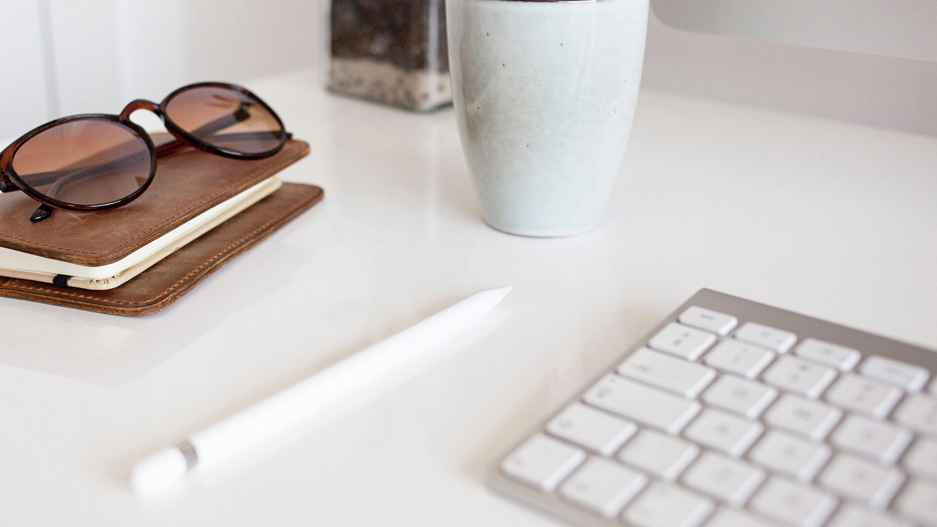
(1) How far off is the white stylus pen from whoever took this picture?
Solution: About 12.3 inches from the camera.
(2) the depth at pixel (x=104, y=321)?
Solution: Roughly 14.4 inches.
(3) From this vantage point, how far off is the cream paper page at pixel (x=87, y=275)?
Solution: It's 14.2 inches away.
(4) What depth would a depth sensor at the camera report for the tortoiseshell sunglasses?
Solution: Roughly 16.0 inches from the viewpoint.
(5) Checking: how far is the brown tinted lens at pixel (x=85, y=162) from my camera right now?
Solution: Close to 15.6 inches.
